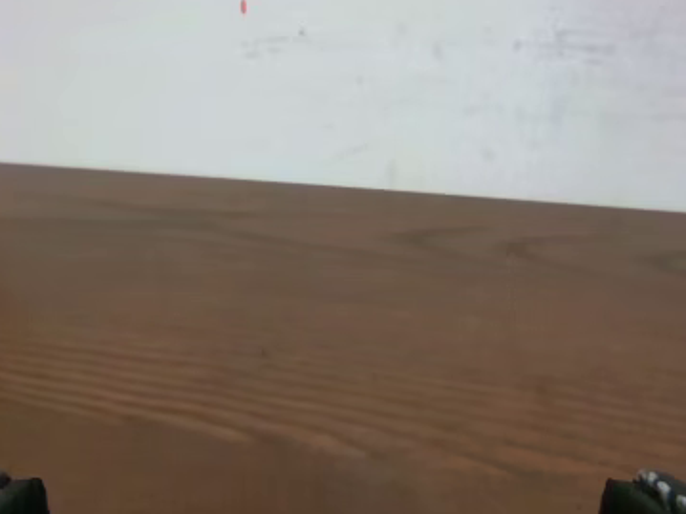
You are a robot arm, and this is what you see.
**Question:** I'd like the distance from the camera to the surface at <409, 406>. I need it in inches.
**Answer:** approximately 14.0in

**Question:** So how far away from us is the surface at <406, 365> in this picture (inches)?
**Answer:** approximately 15.2in

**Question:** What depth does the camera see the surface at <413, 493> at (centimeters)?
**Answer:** approximately 30.0cm

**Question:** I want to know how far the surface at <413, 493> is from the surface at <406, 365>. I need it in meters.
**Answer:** approximately 0.099m

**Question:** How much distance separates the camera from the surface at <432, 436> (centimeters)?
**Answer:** approximately 33.4cm

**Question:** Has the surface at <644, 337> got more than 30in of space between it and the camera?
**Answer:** nope

